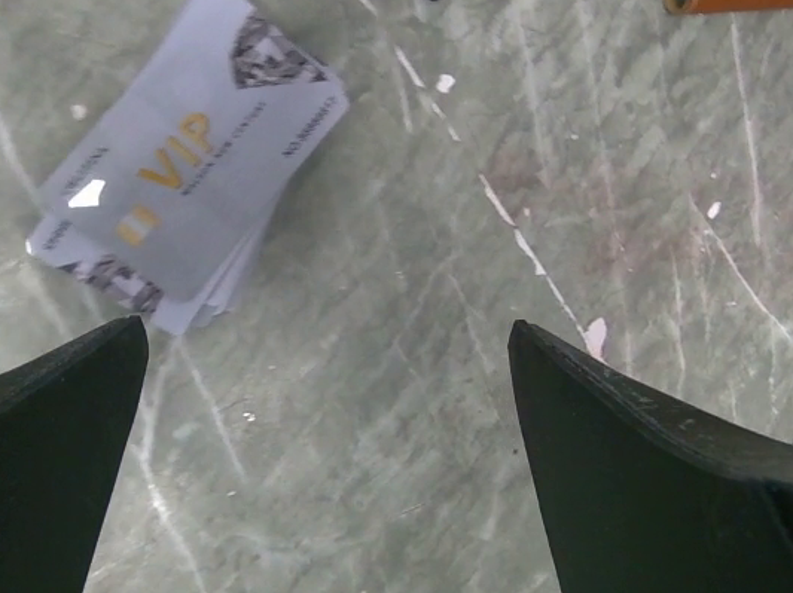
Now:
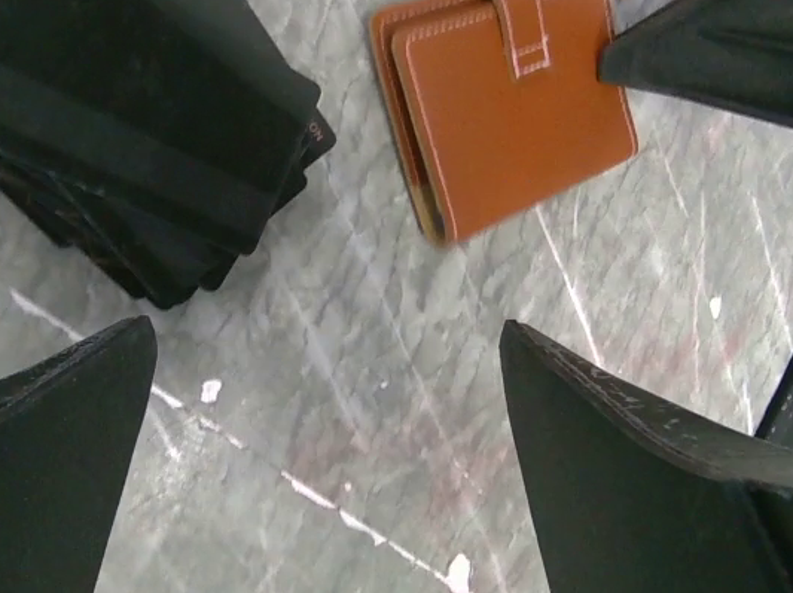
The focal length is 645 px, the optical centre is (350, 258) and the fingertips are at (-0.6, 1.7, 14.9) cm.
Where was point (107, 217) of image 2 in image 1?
out of view
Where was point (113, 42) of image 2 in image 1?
out of view
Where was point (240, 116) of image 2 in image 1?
out of view
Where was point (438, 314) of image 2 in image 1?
[631, 95]
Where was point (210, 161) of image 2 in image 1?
out of view
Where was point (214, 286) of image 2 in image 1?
out of view
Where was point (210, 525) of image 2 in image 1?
[419, 192]
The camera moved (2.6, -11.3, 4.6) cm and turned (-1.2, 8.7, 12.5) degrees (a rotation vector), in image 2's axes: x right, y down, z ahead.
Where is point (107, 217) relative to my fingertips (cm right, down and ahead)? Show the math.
Same point in image 1: out of view, so can't triangulate
Depth by eye: about 16.2 cm
Right of the camera = (x - centre x) * depth / focal length = (107 - 350) * 16.2 / 645 = -6.1 cm
Down from the camera = (y - centre y) * depth / focal length = (217 - 258) * 16.2 / 645 = -1.0 cm
Offset = (right, down, depth) - fingertips = (-6.1, -1.0, 16.2) - (-0.6, 1.7, 14.9) = (-5.5, -2.7, 1.3) cm
Between the fingers? no
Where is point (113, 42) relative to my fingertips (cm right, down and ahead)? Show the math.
Same point in image 1: out of view, so can't triangulate
Depth by eye: about 15.9 cm
Right of the camera = (x - centre x) * depth / focal length = (113 - 350) * 15.9 / 645 = -5.8 cm
Down from the camera = (y - centre y) * depth / focal length = (42 - 258) * 15.9 / 645 = -5.3 cm
Offset = (right, down, depth) - fingertips = (-5.8, -5.3, 15.9) - (-0.6, 1.7, 14.9) = (-5.2, -7.0, 1.0) cm
Between the fingers? no
